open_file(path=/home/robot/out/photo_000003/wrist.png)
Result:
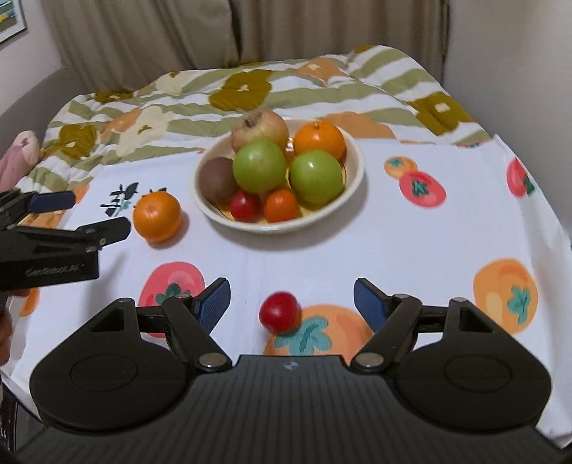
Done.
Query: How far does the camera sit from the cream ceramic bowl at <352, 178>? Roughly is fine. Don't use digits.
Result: Two hundred seventy-nine millimetres.
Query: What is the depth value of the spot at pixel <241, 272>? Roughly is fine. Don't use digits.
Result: Two hundred fifty millimetres.
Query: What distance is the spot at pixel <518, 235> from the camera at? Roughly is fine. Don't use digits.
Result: Two hundred twenty-seven millimetres.
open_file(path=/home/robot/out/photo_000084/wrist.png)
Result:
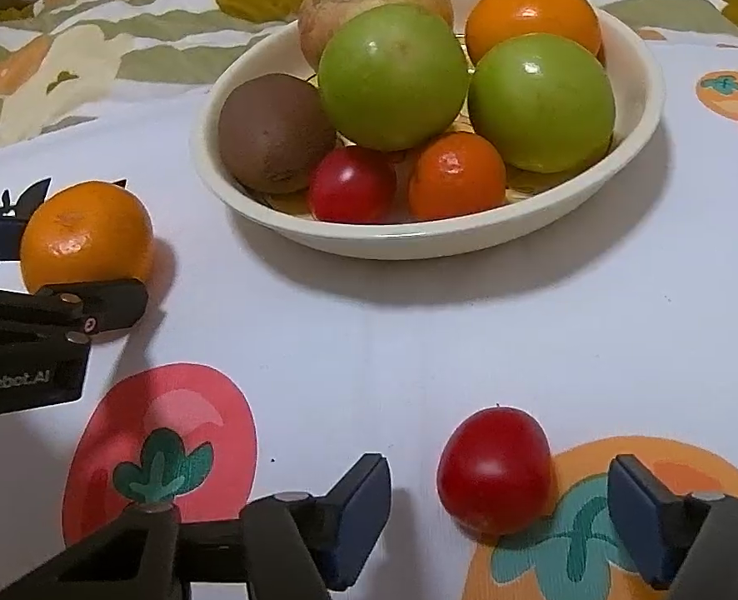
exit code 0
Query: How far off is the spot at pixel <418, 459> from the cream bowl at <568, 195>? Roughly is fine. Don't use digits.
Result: Ninety-five millimetres.
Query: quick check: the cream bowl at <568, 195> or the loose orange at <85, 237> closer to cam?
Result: The cream bowl.
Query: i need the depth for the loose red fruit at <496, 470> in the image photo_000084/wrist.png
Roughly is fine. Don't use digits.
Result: One hundred thirty-two millimetres.
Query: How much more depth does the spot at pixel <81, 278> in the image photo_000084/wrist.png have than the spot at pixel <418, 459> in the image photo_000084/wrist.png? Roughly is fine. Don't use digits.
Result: Thirty-seven millimetres.
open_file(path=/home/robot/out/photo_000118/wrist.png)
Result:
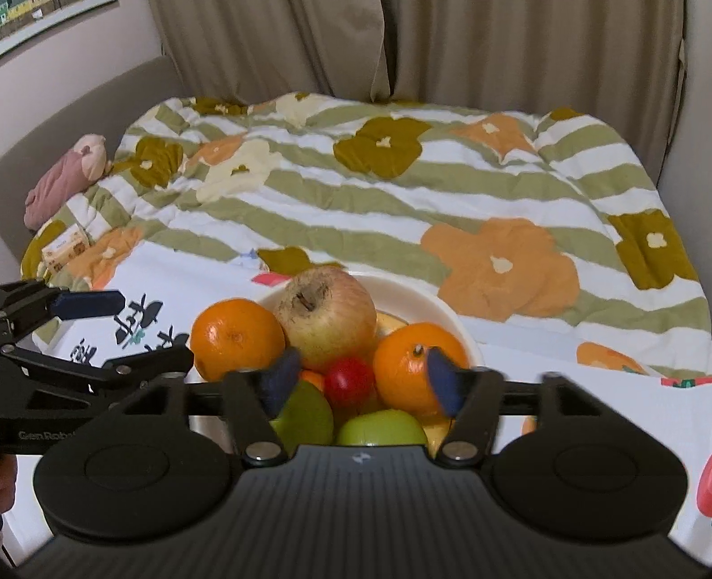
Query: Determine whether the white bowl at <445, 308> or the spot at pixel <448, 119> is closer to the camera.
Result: The white bowl at <445, 308>.
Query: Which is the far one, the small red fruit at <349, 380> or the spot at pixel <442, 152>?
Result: The spot at pixel <442, 152>.
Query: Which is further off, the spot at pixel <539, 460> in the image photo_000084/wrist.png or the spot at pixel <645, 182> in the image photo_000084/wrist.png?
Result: The spot at pixel <645, 182> in the image photo_000084/wrist.png.
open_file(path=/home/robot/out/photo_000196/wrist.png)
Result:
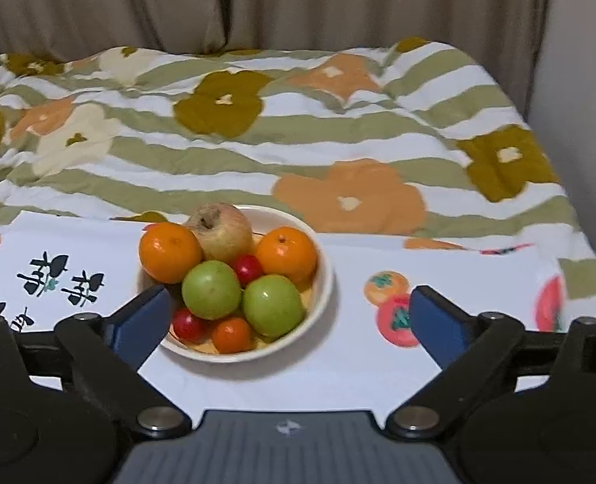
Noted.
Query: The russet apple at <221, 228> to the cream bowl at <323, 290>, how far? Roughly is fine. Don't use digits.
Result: One hundred seventeen millimetres.
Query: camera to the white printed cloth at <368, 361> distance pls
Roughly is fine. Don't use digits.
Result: Three hundred ninety millimetres.
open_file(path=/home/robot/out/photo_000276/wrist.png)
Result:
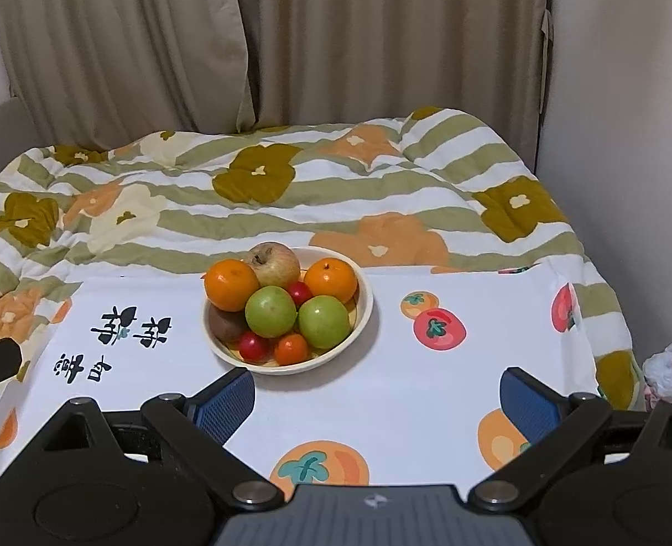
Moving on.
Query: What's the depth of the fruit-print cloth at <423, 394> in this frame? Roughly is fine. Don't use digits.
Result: Three hundred ninety-six millimetres.
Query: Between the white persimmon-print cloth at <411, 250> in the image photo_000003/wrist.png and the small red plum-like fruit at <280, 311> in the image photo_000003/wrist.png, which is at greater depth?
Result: The white persimmon-print cloth.
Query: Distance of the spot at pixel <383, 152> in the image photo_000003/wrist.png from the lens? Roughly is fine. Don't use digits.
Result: Three hundred forty-one millimetres.
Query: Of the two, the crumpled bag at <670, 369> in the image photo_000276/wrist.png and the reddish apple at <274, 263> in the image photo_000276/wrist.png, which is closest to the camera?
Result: The reddish apple.
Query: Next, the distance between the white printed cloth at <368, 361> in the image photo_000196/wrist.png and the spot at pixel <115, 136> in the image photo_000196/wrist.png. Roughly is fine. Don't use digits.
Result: Eight hundred seventy millimetres.
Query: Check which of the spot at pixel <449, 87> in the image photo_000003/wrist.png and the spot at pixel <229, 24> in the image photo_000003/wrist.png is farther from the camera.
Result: The spot at pixel <449, 87> in the image photo_000003/wrist.png.
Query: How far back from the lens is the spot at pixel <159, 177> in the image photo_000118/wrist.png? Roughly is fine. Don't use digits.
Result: Nine hundred five millimetres.
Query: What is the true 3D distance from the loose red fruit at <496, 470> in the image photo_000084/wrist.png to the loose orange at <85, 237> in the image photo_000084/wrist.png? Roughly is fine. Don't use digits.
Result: One hundred seventy-three millimetres.
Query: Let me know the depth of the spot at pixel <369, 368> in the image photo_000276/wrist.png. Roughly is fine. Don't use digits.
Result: Four hundred twenty-seven millimetres.
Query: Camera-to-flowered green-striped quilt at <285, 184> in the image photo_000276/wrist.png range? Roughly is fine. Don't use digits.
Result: One thousand forty-four millimetres.
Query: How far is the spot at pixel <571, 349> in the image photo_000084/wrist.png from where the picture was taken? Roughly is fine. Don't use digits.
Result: One hundred ninety-three millimetres.
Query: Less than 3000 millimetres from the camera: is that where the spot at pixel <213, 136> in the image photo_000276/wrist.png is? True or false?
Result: True.
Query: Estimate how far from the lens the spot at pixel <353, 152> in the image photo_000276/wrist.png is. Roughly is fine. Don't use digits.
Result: One thousand one hundred seventy-nine millimetres.
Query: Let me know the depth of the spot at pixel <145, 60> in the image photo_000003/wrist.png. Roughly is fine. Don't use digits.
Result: One thousand one hundred twenty millimetres.
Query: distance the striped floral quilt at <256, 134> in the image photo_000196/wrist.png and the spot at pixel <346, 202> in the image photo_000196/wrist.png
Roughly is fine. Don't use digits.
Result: Two hundred eighty-nine millimetres.
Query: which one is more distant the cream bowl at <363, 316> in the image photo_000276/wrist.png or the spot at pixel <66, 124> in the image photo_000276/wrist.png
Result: The spot at pixel <66, 124> in the image photo_000276/wrist.png.
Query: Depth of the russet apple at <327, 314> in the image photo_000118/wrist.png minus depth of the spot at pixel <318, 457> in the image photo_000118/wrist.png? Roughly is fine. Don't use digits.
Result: One hundred forty-eight millimetres.
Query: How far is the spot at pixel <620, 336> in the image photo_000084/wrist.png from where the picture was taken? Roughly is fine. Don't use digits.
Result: One hundred ninety-two millimetres.
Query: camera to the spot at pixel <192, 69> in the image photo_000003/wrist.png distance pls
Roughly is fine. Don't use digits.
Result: One thousand one hundred fifty-nine millimetres.
